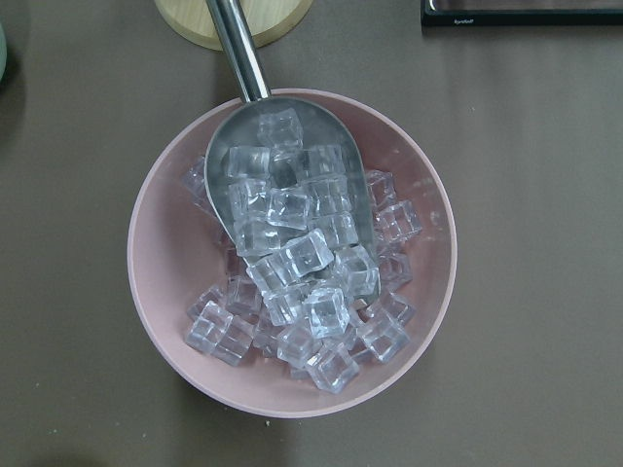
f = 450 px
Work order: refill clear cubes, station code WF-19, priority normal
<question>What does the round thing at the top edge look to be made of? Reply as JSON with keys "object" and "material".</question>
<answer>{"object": "round light tan piece", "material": "wood"}</answer>
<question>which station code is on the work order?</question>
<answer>WF-19</answer>
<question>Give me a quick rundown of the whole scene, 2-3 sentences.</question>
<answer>A round pink bowl sits on a grey-brown surface, holding clear ice-like cubes and a scoop loaded with more of them. Part of a round, light tan object shows at the top edge, next to the scoop's handle. A black-edged item is partly visible at the top right, and a bit of something greenish shows at the left edge.</answer>
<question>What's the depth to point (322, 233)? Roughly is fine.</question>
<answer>About 11 inches from the camera.</answer>
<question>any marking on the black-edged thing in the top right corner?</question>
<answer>Yes, there's a small line of light-coloured lettering on its black edge.</answer>
